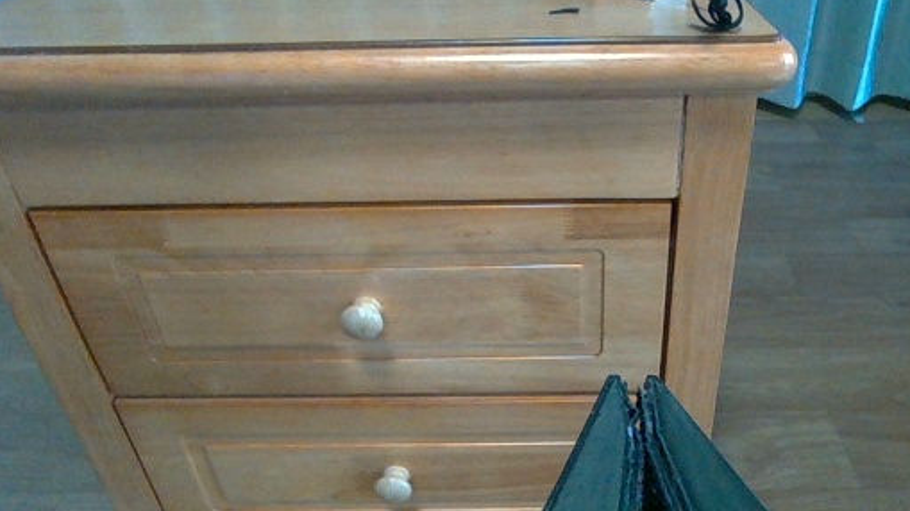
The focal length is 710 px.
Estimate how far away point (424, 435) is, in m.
0.493
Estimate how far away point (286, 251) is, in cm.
41.6
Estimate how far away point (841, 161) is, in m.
1.313
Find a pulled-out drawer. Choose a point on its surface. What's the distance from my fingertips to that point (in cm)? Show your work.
Where the fingertips would meet: at (612, 393), depth: about 10.0 cm
Pulled-out drawer: at (462, 297), depth: about 43.1 cm
Forward = object depth - fingertip depth = 43.1 - 10.0 = 33.1 cm
Right of the fingertips: about -6.5 cm
Down from the fingertips: about 1.6 cm
Distance = sqrt(forward^2 + right^2 + down^2) = sqrt(33.1^2 + (-6.5)^2 + 1.6^2) = 33.8 cm
